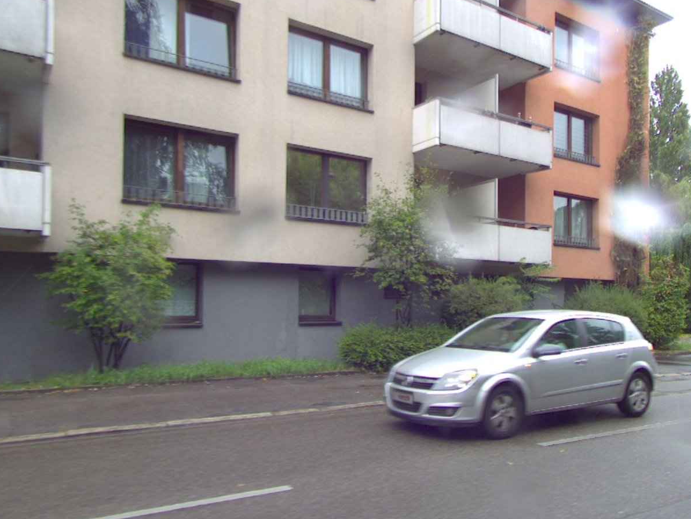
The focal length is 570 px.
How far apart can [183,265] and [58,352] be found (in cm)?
298

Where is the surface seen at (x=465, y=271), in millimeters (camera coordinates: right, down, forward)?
(3526, 334, 16541)

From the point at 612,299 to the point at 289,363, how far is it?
10.3 meters

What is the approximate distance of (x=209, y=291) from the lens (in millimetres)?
12462

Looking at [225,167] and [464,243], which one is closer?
[225,167]

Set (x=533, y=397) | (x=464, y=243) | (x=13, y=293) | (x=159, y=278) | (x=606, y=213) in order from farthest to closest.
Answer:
1. (x=606, y=213)
2. (x=464, y=243)
3. (x=159, y=278)
4. (x=13, y=293)
5. (x=533, y=397)

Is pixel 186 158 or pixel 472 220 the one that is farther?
pixel 472 220

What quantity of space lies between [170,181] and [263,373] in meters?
4.34

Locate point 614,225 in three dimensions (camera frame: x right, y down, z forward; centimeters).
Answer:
(943, -114, 1980)

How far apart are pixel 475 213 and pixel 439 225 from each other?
2573mm

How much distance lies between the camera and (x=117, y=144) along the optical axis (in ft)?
37.0

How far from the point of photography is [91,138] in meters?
11.0

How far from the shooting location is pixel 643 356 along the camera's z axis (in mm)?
8009

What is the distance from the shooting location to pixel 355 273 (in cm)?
1440

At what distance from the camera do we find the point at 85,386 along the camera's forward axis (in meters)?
9.59

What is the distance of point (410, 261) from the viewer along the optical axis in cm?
1268

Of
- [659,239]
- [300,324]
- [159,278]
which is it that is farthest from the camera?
[659,239]

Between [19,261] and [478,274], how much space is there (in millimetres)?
10338

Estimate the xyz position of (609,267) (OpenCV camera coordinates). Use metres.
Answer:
(9.22, 0.25, 19.68)

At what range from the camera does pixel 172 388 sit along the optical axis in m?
9.32

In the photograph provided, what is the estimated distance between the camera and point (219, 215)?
482 inches

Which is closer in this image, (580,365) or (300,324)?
(580,365)

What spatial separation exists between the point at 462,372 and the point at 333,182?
38.4 feet
